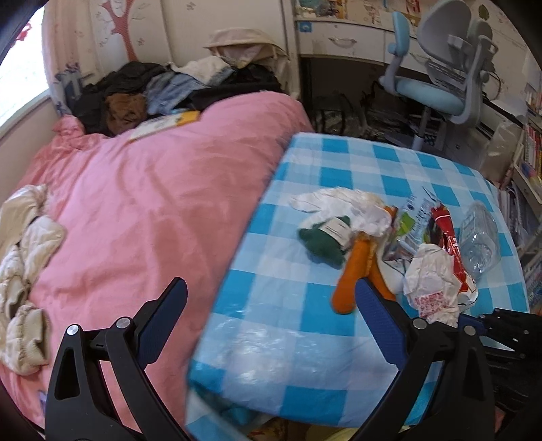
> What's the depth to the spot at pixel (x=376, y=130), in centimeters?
Around 110.4 centimeters.
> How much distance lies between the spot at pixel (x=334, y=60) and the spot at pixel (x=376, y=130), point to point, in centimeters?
Around 59.3 centimeters.
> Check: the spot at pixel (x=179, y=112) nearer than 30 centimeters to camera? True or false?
False.
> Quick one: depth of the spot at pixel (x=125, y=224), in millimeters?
Around 238 millimeters.
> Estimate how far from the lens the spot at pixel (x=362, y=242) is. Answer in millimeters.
Around 208 millimeters.
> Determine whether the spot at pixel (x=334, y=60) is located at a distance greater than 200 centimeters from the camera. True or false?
False.
